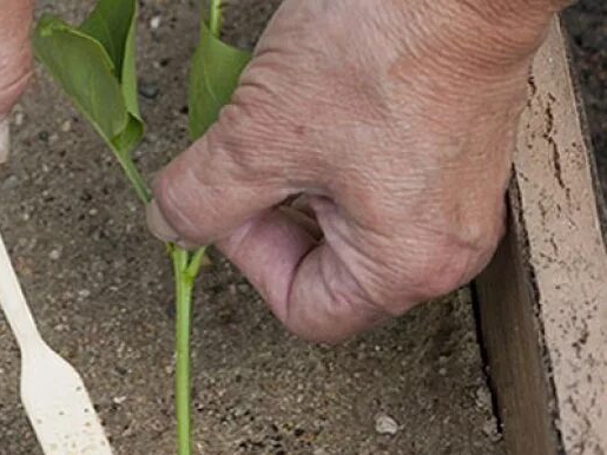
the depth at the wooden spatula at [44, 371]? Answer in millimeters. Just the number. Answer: 861
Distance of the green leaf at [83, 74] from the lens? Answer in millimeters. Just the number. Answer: 825
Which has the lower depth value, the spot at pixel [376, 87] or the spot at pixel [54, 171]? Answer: spot at pixel [376, 87]
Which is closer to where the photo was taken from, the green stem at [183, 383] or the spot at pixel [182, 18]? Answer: green stem at [183, 383]
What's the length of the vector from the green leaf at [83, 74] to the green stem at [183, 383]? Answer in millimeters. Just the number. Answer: 98
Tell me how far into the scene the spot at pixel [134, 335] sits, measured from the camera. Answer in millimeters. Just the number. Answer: 935
